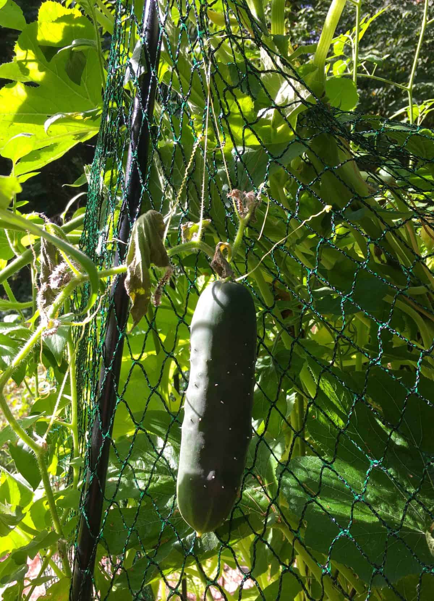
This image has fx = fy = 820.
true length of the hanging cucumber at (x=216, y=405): 19.5 centimeters.
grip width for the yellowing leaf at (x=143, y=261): 3.3 centimeters.
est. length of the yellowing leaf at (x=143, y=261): 9.5 centimeters.
